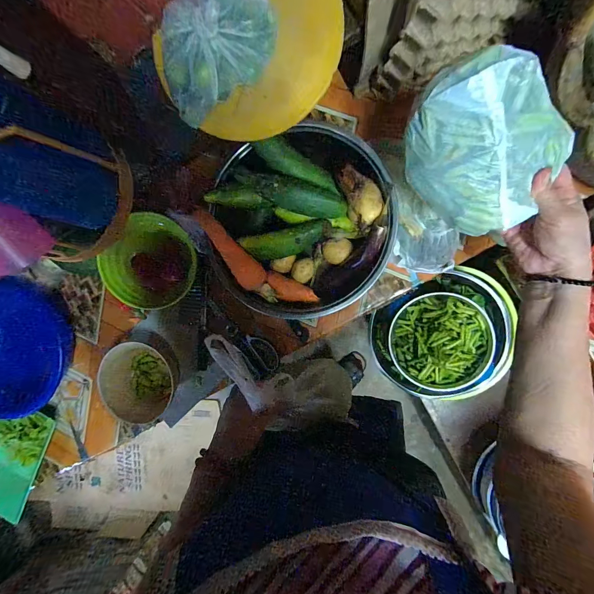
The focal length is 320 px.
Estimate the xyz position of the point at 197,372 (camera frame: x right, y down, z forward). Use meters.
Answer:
(-0.196, 0.150, 0.624)

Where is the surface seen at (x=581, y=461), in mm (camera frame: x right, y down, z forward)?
(286, 166, 312)

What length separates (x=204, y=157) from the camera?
52.8 cm

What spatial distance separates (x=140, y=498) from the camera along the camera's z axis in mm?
1442

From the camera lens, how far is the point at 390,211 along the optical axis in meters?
0.469

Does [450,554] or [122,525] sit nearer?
[450,554]

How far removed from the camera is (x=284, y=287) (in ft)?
1.725

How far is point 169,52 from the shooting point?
0.360 m

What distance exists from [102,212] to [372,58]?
1.334 ft

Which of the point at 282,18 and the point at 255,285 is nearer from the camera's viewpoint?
the point at 282,18

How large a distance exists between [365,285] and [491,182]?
0.206m

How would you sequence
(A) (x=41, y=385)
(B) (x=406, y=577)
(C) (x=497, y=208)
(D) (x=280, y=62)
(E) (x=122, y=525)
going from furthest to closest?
1. (E) (x=122, y=525)
2. (A) (x=41, y=385)
3. (D) (x=280, y=62)
4. (C) (x=497, y=208)
5. (B) (x=406, y=577)

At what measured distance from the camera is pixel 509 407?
376 millimetres

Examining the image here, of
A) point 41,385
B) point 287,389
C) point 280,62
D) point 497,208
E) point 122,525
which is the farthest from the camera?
point 122,525

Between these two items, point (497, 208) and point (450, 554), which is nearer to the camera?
point (450, 554)

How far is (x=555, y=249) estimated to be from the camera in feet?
1.176

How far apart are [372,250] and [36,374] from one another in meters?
0.826

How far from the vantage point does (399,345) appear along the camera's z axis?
2.320ft

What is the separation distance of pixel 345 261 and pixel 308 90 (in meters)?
0.247

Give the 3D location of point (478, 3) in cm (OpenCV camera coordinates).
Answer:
(20.4, -32.8, 37.3)

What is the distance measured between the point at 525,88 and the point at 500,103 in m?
0.027

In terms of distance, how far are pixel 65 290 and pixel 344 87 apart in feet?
2.198

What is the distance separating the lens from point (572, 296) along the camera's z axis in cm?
35.1
